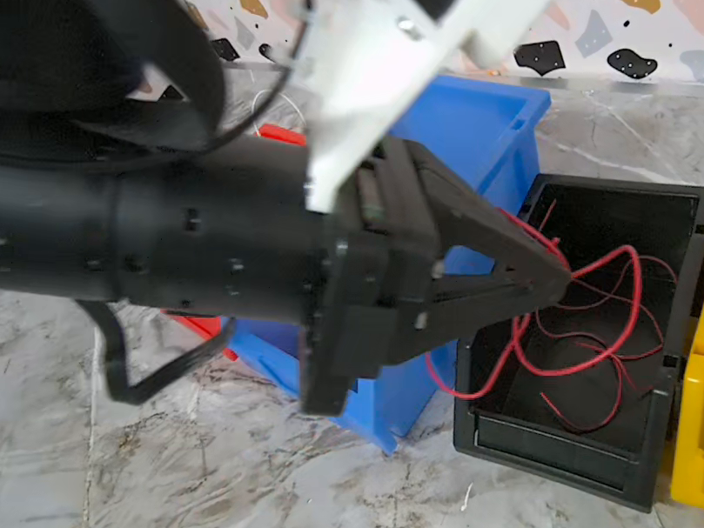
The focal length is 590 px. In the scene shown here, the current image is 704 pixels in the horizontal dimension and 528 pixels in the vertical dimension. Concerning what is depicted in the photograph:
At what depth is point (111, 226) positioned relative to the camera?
0.571ft

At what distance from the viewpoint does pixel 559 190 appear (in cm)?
38.8

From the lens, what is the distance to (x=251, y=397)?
48.3 centimetres

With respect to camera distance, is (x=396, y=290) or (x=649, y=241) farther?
(x=649, y=241)

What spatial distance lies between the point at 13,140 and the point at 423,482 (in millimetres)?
291

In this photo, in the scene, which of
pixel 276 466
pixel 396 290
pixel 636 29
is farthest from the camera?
pixel 636 29

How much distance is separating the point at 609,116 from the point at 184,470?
46.3 centimetres

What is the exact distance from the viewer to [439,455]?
38.0 cm

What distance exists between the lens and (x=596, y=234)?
0.40 m

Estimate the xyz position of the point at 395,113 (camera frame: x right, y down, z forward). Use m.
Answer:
(0.013, -0.037, 0.164)

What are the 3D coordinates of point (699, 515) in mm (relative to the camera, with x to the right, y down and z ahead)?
(194, 131, 286)

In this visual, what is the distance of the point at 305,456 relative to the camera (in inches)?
16.75

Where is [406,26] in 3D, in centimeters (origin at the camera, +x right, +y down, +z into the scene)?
(1.5, -5.5, 15.3)

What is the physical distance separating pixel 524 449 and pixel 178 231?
23.5 centimetres

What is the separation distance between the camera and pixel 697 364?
0.867 feet

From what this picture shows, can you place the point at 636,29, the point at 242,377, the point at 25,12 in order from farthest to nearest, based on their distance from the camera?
the point at 636,29, the point at 242,377, the point at 25,12

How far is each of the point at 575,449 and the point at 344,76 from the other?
231 millimetres

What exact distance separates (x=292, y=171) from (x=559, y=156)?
0.40 meters

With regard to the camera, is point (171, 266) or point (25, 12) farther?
point (171, 266)

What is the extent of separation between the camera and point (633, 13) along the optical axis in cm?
53.3

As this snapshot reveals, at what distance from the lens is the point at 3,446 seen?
0.56m

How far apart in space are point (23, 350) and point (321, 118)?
0.57 metres

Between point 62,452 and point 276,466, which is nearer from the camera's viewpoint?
point 276,466
